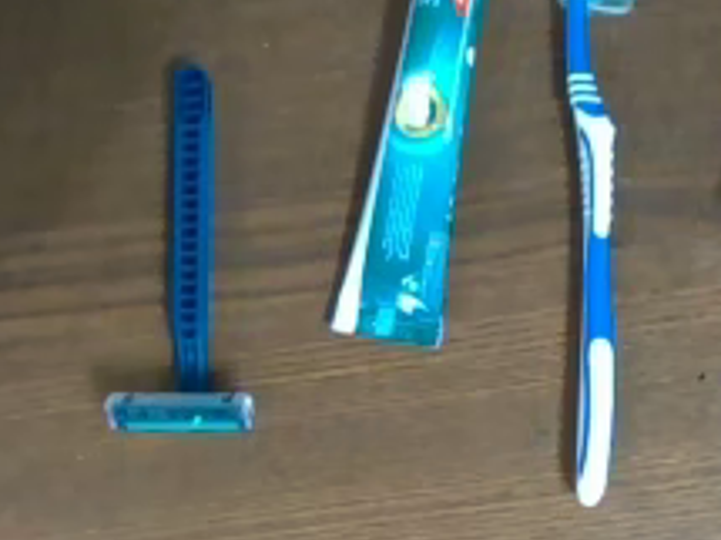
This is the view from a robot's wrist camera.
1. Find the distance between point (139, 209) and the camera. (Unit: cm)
35.6 centimetres
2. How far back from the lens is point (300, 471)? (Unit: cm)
33.6 centimetres
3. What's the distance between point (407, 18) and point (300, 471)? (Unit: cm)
14.8 centimetres
